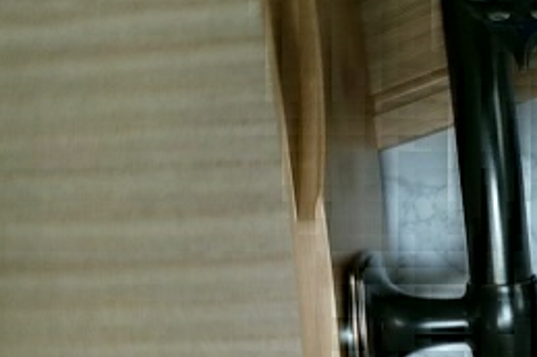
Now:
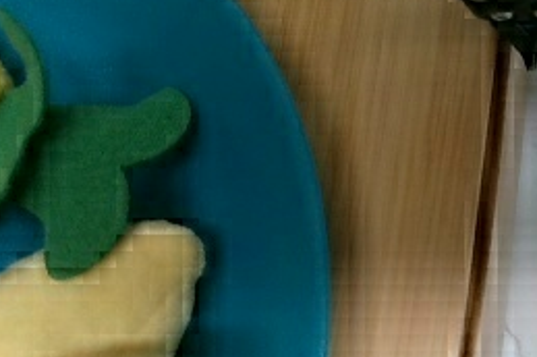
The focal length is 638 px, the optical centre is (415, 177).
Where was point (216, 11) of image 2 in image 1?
out of view
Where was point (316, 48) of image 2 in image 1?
out of view
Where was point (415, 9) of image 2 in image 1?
out of view
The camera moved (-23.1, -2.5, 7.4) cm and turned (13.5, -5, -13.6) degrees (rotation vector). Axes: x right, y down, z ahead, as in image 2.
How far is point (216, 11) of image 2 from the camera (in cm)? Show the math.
Match in image 1: out of view, so can't triangulate
Depth by eye ≈ 17.2 cm
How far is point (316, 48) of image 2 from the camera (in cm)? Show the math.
Match in image 1: out of view, so can't triangulate
Depth by eye ≈ 18.1 cm
